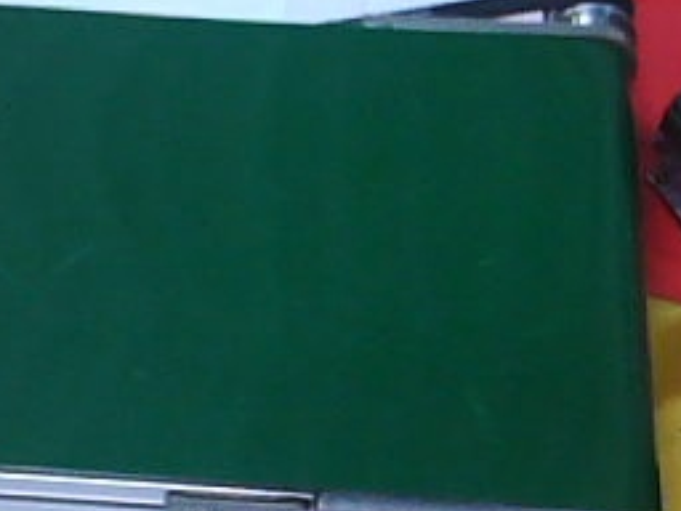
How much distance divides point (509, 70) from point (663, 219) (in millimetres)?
87

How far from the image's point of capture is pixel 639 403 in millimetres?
306

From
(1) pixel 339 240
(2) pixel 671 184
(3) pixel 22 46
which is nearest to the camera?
(1) pixel 339 240

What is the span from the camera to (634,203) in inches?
13.56

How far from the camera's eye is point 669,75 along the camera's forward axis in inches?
18.02

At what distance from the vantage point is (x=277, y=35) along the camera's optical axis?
37.4cm

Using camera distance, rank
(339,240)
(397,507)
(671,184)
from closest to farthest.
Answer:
(397,507) < (339,240) < (671,184)

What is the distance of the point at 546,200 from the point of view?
0.340 meters

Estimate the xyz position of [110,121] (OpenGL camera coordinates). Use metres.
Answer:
(-0.062, 0.036, -0.355)

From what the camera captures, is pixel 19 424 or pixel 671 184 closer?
pixel 19 424

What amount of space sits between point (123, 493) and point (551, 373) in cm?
10.3

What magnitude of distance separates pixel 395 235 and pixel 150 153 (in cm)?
7.0

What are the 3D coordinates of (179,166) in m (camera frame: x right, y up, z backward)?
(-0.042, 0.023, -0.346)

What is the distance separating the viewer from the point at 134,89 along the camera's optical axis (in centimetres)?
36.1

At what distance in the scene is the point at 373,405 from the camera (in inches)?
11.93

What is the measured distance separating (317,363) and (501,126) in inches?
3.54

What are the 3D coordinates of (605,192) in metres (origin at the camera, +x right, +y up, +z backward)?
(0.069, 0.016, -0.342)

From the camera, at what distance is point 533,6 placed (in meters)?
0.389

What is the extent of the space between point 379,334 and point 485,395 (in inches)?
1.18

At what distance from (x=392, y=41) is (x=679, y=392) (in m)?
0.132

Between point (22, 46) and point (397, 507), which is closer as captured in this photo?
point (397, 507)

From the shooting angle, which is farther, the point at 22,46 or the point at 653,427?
the point at 22,46

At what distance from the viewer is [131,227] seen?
13.14 inches
